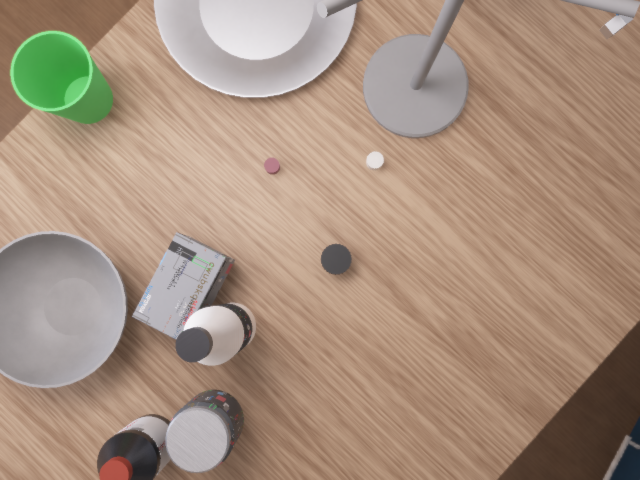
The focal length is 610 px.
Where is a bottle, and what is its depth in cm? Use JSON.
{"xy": [216, 334], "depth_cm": 57.4}
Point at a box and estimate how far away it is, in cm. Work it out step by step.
Location: (182, 284)
Opposite edges: (161, 331), (205, 245)
Size in pixels = √((205 - 161)² + (331 - 245)²) = 97 px
True size ≈ 11.0 cm
Distance from the camera = focal length × true size / size in pixels = 610 × 11.0 / 97 = 69.2 cm
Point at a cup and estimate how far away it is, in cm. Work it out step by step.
Location: (60, 78)
Opposite edges: (13, 58), (111, 91)
Size in pixels = √((111 - 13)² + (91 - 58)²) = 103 px
True size ≈ 11.6 cm
Distance from the camera = focal length × true size / size in pixels = 610 × 11.6 / 103 = 68.7 cm
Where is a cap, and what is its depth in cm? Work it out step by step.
Location: (336, 259)
Opposite edges: (336, 243), (336, 274)
Size in pixels = 274 - 243 = 31 px
True size ≈ 3.8 cm
Distance from the camera = focal length × true size / size in pixels = 610 × 3.8 / 31 = 74.8 cm
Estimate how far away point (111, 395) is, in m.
0.759
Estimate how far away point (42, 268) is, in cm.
75.6
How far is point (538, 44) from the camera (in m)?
0.787
